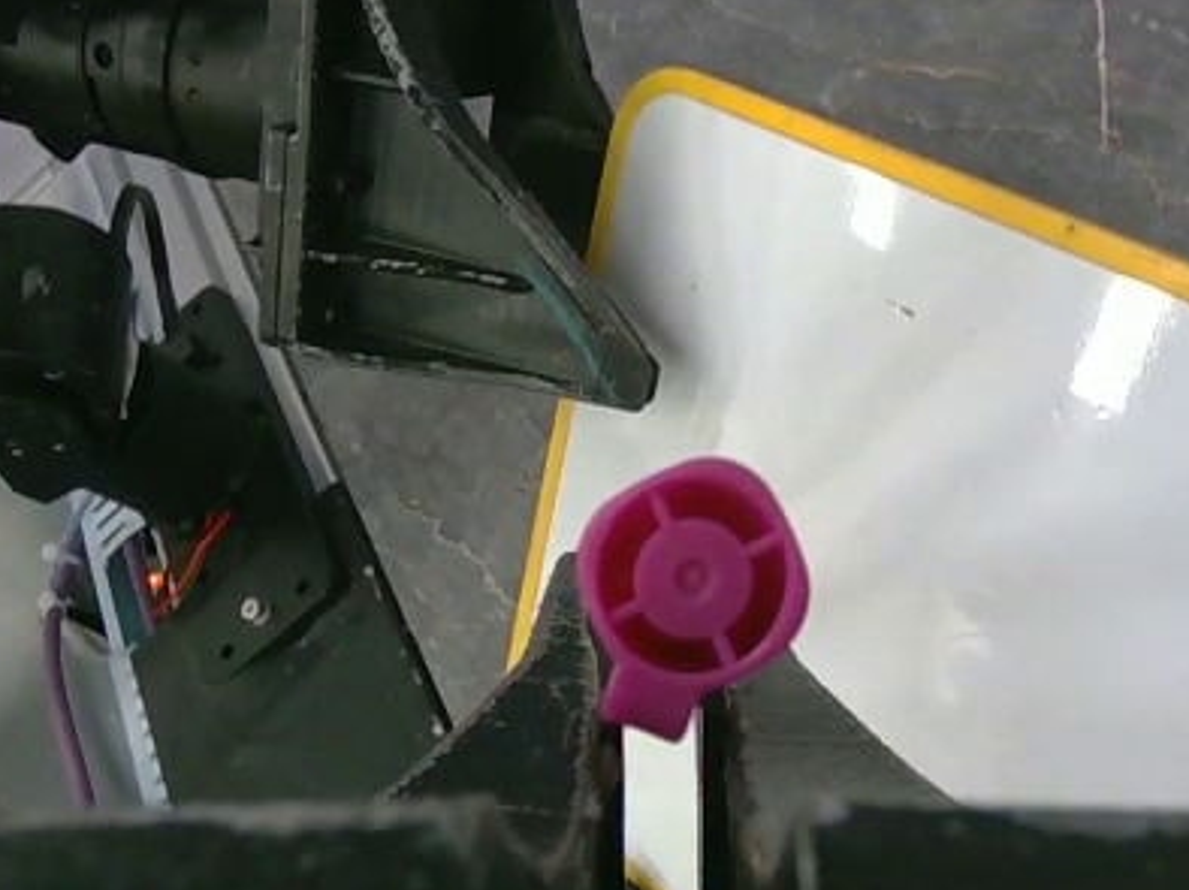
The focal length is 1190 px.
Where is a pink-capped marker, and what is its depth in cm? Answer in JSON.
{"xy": [692, 556], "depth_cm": 9.2}
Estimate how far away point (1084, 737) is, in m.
0.221
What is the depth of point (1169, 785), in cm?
21.0
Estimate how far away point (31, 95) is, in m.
0.296
